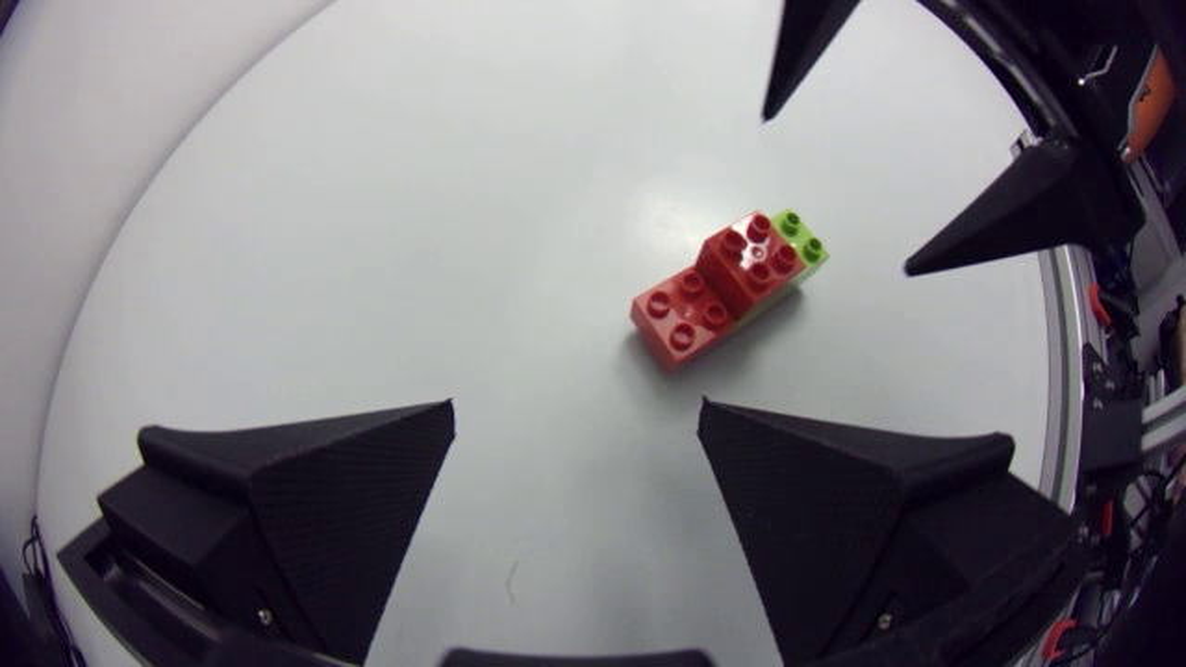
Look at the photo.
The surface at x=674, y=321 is 29 mm above the tabletop.
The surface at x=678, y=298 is 29 mm above the tabletop.
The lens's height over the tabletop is 179 mm.
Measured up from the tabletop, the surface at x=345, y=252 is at 0 mm.
